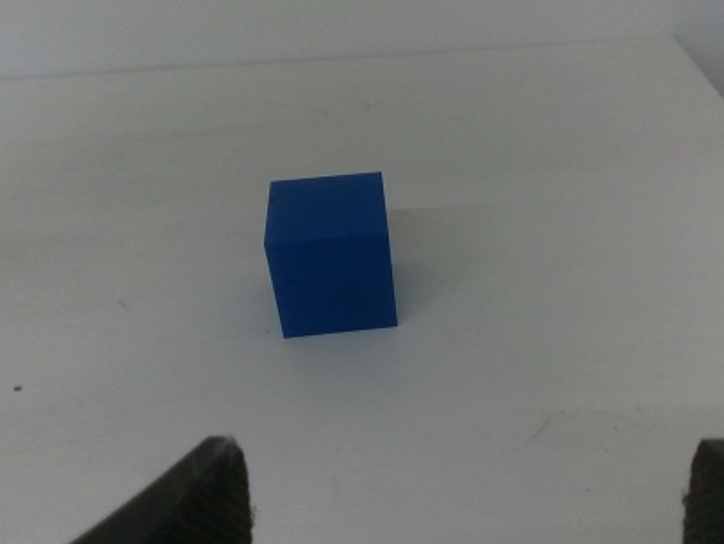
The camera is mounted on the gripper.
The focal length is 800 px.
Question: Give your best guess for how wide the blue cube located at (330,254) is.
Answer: ~5.0 centimetres.

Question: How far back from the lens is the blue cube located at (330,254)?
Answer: ~33.0 centimetres.

